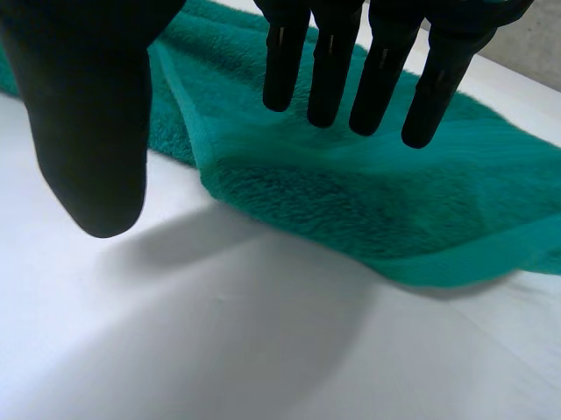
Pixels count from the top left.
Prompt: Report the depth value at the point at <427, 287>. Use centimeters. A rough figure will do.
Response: Close to 15 centimeters.

